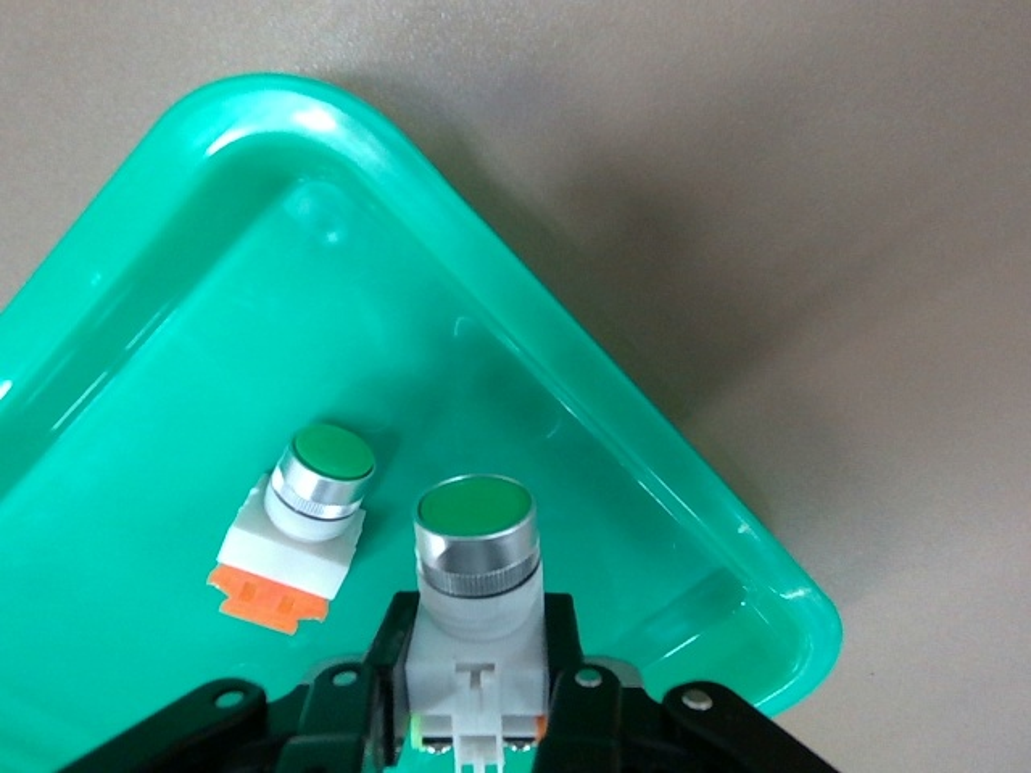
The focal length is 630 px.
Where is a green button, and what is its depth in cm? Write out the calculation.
Location: (334, 451)
Endpoints: (295, 439), (372, 465)
Span in the image = sqrt((372 - 295)**2 + (465 - 439)**2) = 81 px
Real span ~ 2.4 cm
Distance = focal length * real span / span in the image = 630 * 2.4 / 81 = 18.7 cm
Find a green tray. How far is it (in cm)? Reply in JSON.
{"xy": [277, 269], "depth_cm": 17.8}
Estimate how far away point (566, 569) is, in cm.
23.3
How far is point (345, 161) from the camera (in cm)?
14.2
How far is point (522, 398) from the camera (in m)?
0.199
